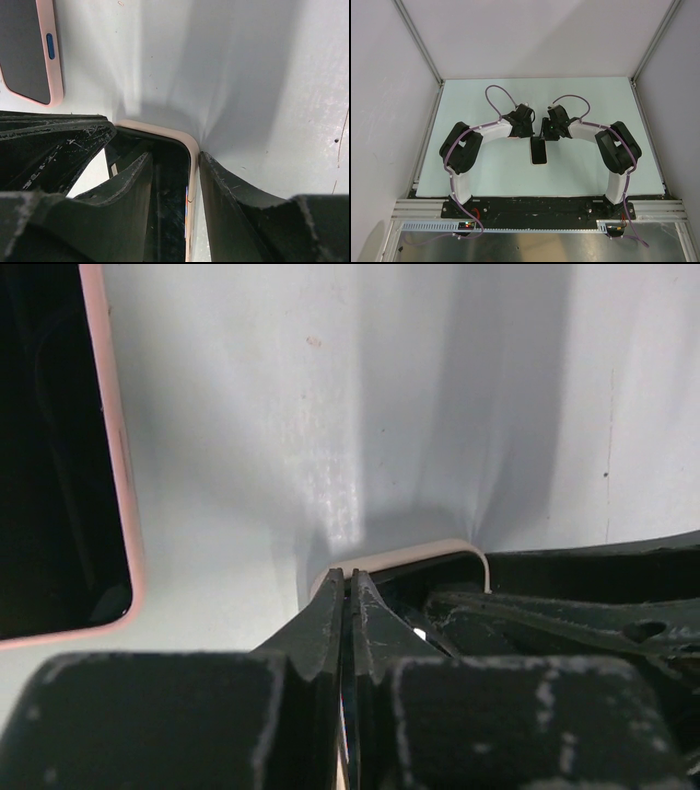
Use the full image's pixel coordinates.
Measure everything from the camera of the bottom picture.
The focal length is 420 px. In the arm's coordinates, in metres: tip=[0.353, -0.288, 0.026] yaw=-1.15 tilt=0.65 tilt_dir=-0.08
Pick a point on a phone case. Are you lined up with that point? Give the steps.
Phone case: pixel (407, 556)
Where the gripper would land if lowered vertically: (334, 562)
Offset right in the picture ≈ 0.029 m
Offset up in the picture ≈ 0.000 m
Picture right, in the arm's axes = (cos(yaw), sin(yaw)) = (cos(-1.15), sin(-1.15)) = (0.408, -0.913)
Picture up, in the arm's axes = (-sin(yaw), cos(yaw)) = (0.913, 0.408)
Move = offset right · picture right + offset up · picture up = 0.029 · (0.408, -0.913) + 0.000 · (0.913, 0.408) = (0.012, -0.026) m
Goal = tip + move = (0.353, -0.288) + (0.012, -0.026) = (0.365, -0.314) m
Length of the move = √(0.012² + (-0.026)²) = 0.029 m
Lined up (within 0.02 m)? 0.029 ≥ 0.02, so no
